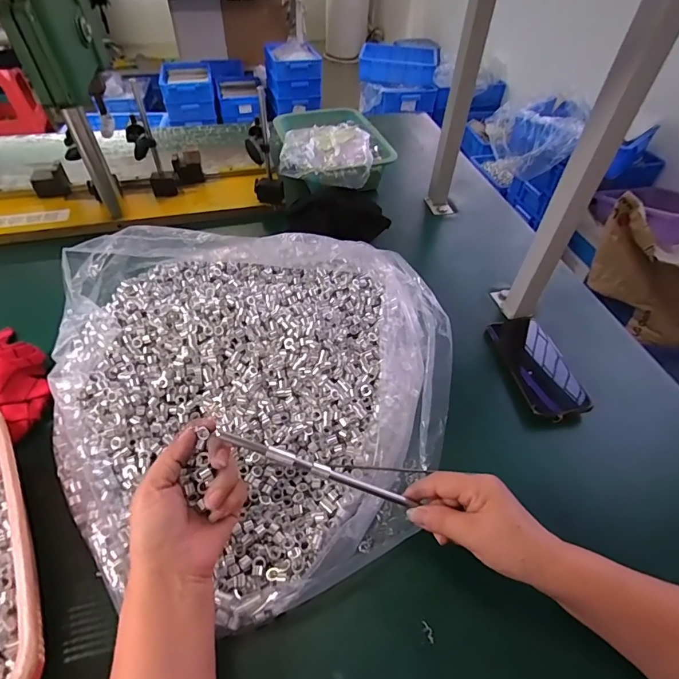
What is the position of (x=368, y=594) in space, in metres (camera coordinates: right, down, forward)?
(0.027, 0.230, 0.378)

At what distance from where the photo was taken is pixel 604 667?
340 mm

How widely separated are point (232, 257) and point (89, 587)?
41.2 cm

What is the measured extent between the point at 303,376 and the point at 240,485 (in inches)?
6.47

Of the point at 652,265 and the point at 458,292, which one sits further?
the point at 652,265

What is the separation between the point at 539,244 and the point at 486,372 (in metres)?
0.177

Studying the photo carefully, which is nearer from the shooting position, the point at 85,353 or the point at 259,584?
the point at 259,584

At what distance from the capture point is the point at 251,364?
510mm

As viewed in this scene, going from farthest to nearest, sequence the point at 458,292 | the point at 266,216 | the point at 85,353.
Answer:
the point at 266,216
the point at 458,292
the point at 85,353

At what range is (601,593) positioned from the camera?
327 millimetres

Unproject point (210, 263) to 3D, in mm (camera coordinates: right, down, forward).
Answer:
(-180, -106, 587)

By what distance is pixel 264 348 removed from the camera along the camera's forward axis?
51.3 centimetres

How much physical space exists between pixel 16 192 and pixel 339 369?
2.335ft

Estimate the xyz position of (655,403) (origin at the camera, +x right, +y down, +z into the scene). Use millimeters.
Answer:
(394, 80, 523)

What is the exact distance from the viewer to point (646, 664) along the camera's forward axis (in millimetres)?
328

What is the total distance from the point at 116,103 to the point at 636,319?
262.5 centimetres

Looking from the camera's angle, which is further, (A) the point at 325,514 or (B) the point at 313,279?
(B) the point at 313,279

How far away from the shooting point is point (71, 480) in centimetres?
41.6

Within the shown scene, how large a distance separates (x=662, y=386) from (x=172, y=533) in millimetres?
588

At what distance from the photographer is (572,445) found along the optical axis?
0.519 meters

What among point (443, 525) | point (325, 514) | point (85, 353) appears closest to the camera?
point (443, 525)

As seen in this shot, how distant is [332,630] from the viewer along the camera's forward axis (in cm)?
36.3

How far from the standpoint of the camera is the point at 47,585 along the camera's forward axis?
376mm
